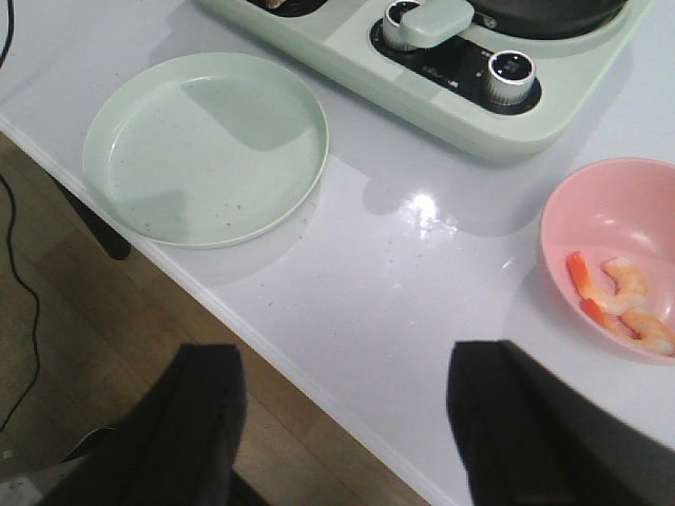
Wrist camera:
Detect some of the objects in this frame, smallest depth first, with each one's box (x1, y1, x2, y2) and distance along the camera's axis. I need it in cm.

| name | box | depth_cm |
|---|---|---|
| shrimp | [620, 309, 675, 355] | 31.9 |
| shrimp | [580, 298, 632, 339] | 33.9 |
| shrimp | [566, 251, 649, 315] | 34.4 |
| pink bowl | [540, 158, 675, 364] | 35.5 |
| light green electric stove | [200, 0, 651, 160] | 36.7 |
| light green plate | [83, 53, 328, 248] | 41.4 |

